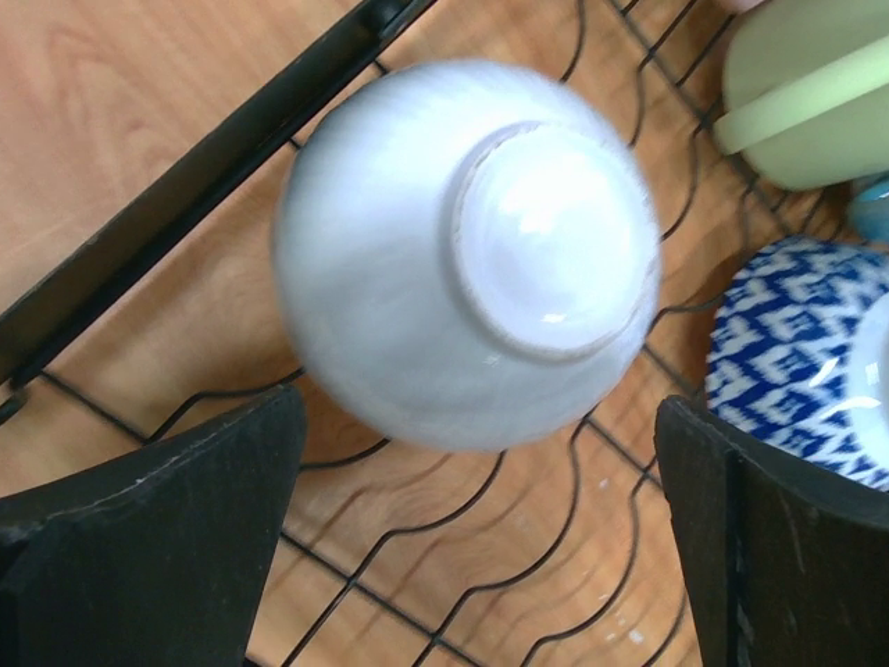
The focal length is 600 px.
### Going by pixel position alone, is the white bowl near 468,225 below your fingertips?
no

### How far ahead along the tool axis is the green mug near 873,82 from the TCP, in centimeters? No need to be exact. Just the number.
9

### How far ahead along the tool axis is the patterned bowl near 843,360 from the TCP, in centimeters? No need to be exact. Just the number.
5

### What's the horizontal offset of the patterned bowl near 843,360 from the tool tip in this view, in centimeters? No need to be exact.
right 13

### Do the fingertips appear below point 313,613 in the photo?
no

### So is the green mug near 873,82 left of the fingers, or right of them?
right

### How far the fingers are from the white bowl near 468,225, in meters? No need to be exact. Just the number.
0.05

